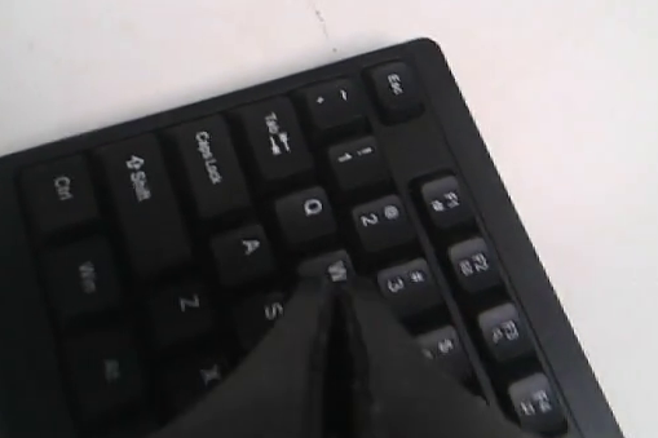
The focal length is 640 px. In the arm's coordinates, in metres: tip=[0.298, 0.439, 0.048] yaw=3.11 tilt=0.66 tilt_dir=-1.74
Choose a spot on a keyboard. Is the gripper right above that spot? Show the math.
Keyboard: pixel (140, 248)
Spot straight below the gripper: (301, 362)
Gap right in the picture ≈ -0.044 m
Gap up in the picture ≈ 0.027 m
Picture right, in the arm's axes = (cos(yaw), sin(yaw)) = (cos(3.11), sin(3.11)) = (-1.000, 0.032)
Picture up, in the arm's axes = (-sin(yaw), cos(yaw)) = (-0.032, -1.000)
Move = gap right × picture right + gap up × picture up = -0.044 × (-1.000, 0.032) + 0.027 × (-0.032, -1.000) = (0.043, -0.028) m
Goal = tip + move = (0.298, 0.439) + (0.043, -0.028) = (0.341, 0.411) m
Length of the move = √(0.043² + (-0.028)²) = 0.051 m
Lined up (within 0.02 m)? 0.051 ≥ 0.02, so no
